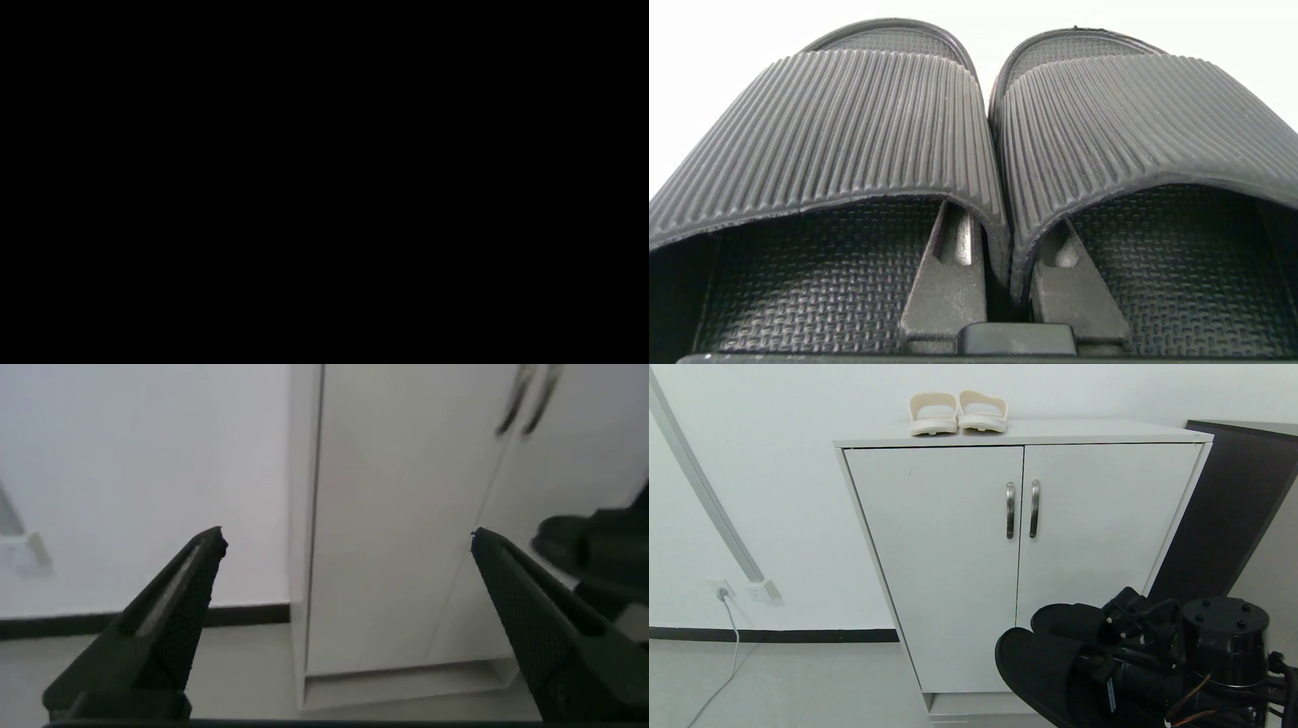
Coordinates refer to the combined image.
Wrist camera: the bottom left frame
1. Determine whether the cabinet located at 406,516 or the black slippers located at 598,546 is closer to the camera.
black slippers
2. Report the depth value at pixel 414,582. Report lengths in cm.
60.1
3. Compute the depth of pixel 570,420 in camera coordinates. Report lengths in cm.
46.6
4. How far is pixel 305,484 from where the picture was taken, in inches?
17.8
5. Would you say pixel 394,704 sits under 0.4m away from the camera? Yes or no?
No
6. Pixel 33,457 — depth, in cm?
62.9
